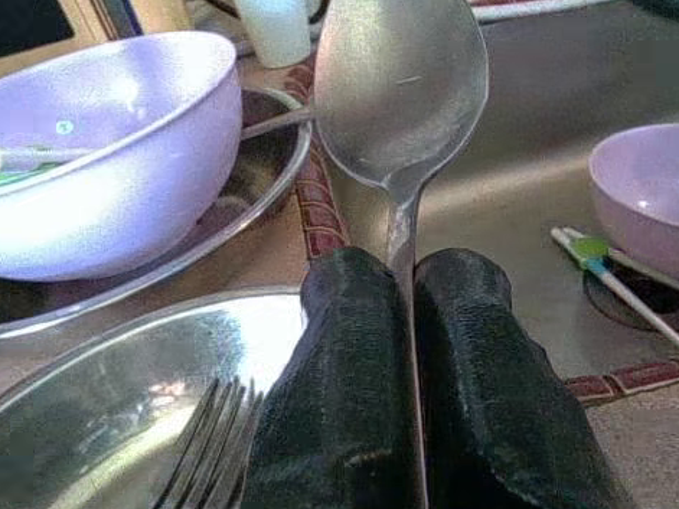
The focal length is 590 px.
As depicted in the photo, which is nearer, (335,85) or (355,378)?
(355,378)

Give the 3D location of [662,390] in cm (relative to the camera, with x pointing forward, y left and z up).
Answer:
(14.4, -8.3, -3.5)

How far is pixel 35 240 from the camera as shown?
0.604 ft

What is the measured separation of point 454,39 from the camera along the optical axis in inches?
5.12

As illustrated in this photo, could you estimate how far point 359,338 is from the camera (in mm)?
74

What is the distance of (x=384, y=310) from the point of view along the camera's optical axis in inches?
3.24

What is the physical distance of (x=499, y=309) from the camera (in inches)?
3.12

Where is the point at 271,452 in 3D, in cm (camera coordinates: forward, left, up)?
(6.1, 0.7, -2.1)

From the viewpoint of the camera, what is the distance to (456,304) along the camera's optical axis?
8.1cm

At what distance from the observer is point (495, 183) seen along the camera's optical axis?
434 mm

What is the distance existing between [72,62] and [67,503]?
201mm

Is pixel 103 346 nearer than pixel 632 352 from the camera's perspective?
Yes

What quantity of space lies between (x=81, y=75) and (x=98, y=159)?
0.12m

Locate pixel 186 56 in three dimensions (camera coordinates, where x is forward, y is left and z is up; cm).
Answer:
(25.5, 6.7, 8.7)

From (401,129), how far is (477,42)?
2.6cm

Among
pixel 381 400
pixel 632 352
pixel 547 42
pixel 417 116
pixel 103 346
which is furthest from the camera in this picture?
pixel 547 42

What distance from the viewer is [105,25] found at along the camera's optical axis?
0.29m

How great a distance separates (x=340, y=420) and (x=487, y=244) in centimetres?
36.1

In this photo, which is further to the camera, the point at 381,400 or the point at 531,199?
the point at 531,199

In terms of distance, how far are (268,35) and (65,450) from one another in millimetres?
278

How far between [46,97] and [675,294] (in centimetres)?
36.7

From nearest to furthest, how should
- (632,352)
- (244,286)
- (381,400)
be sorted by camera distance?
(381,400)
(244,286)
(632,352)

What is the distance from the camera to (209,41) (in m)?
0.24
